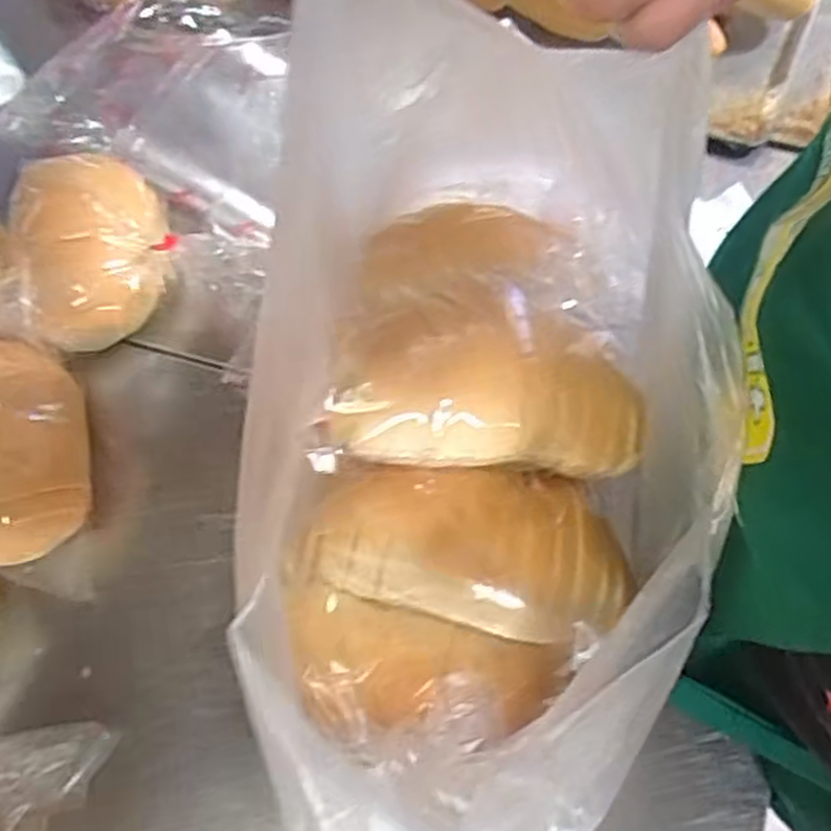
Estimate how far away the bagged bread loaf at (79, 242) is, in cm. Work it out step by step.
Edges: (86, 154), (86, 356)
Physical span ≈ 12.4 cm
Span in pixels = 356 - 154 = 202 px
Focal length ≈ 810 px
Depth = focal length · physical span / span in pixels = 810 · 12.4 / 202 = 49.7 cm
